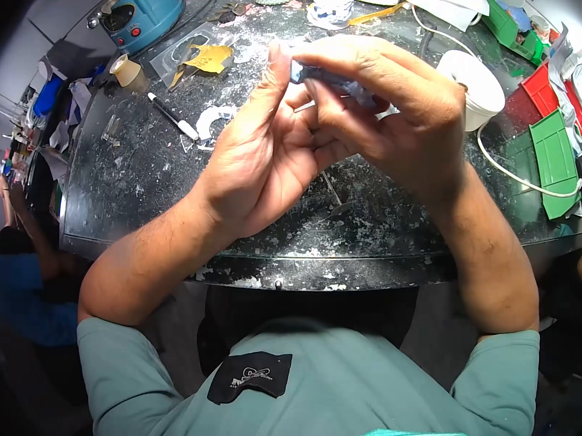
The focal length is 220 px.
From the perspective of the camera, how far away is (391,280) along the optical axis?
0.659 feet

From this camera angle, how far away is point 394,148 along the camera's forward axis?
0.111 m

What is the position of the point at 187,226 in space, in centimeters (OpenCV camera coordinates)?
(-7.6, 0.6, 15.2)

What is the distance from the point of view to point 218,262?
0.727 ft

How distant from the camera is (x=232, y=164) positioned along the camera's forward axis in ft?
0.410

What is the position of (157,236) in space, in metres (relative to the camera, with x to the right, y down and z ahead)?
(-0.104, 0.014, 0.152)

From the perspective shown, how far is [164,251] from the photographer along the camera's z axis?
0.506 feet

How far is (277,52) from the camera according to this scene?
0.102 meters

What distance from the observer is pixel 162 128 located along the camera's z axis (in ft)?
0.805

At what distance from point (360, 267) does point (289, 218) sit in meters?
0.085

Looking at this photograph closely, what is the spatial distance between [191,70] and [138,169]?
0.521 feet

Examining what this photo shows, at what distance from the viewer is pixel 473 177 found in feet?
0.432

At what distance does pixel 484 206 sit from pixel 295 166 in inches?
6.21

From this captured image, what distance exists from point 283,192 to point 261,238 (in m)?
0.067

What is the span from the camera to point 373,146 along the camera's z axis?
0.117m

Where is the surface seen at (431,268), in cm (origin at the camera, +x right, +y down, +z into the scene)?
(14.6, 5.4, 19.7)

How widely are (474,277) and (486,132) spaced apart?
0.208 m
